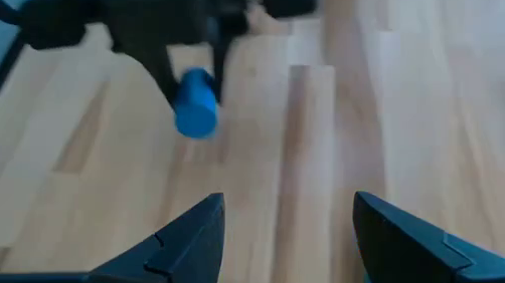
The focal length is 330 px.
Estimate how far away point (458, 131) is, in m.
0.276
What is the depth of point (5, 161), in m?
0.312
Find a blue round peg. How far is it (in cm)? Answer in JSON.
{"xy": [196, 105], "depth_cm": 23.3}
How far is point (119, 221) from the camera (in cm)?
27.4
